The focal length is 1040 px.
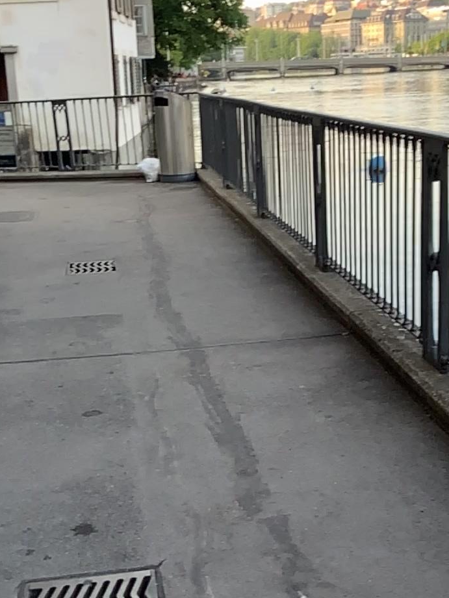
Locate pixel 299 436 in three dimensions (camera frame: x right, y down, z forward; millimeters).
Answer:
(303, 553, 4129)

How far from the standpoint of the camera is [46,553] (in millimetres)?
3252

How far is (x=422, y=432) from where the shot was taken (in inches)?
165

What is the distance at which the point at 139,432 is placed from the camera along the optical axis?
425 cm

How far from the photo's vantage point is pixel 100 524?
3.44 metres

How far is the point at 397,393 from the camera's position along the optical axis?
185 inches

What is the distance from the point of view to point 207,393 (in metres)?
4.69

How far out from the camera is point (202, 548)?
3.23 m

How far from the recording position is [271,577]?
3021 millimetres

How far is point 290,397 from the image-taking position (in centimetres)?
460
